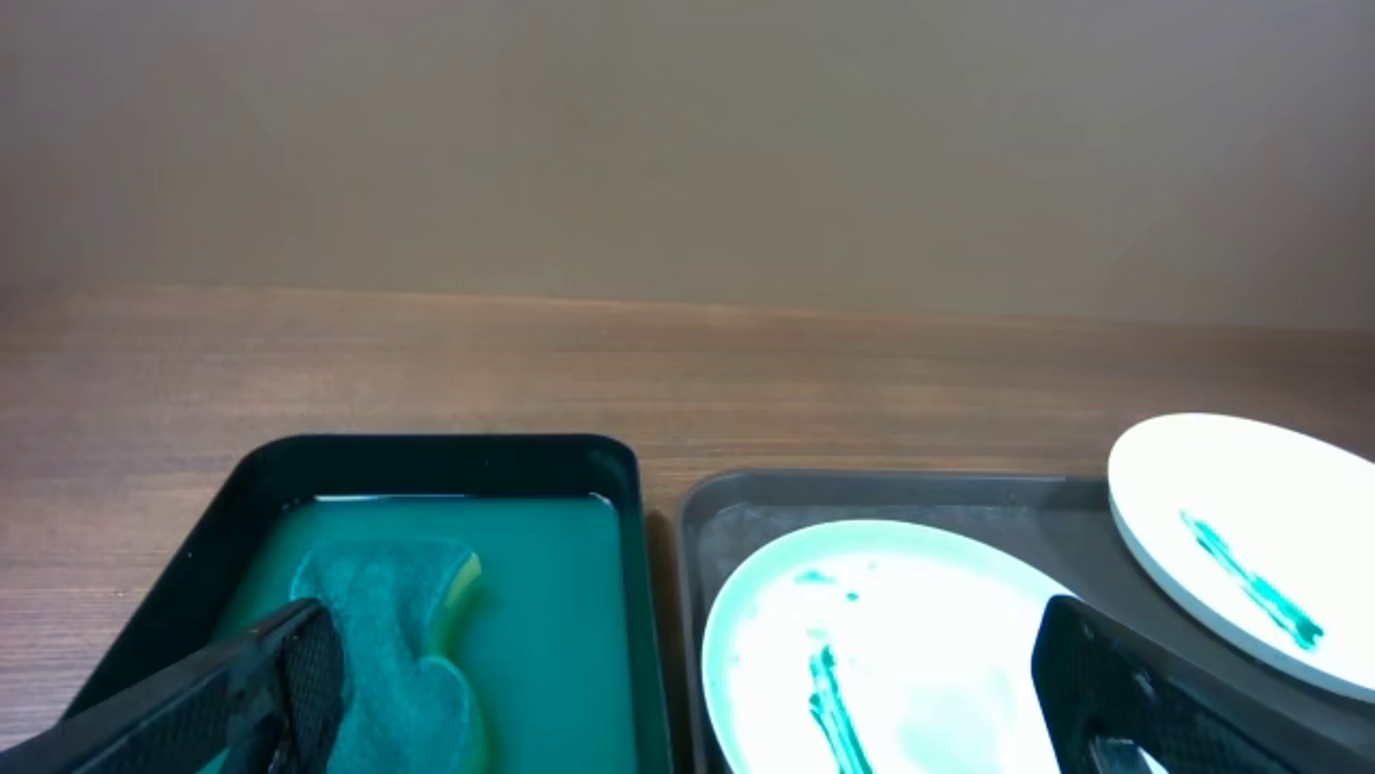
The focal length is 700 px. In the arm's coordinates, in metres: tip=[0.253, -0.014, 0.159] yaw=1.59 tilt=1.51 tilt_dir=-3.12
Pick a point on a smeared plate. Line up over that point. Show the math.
Smeared plate: pixel (924, 643)
Spot straight below the gripper: below the image
Offset right in the image: about 0.118 m
Offset up in the image: about 0.145 m
Image right, in the arm's axes = (cos(yaw), sin(yaw)) = (cos(1.59), sin(1.59)) = (-0.019, 1.000)
Image up, in the arm's axes = (-sin(yaw), cos(yaw)) = (-1.000, -0.019)
Move = offset right * image right + offset up * image up = 0.118 * (-0.019, 1.000) + 0.145 * (-1.000, -0.019) = (-0.147, 0.115) m
New position = tip + move = (0.253, -0.014) + (-0.147, 0.115) = (0.106, 0.101) m
Length of the move = sqrt((-0.147)^2 + 0.115^2) = 0.187 m
Lined up before the move (within 0.02 m)? 0.187 >= 0.02, so no
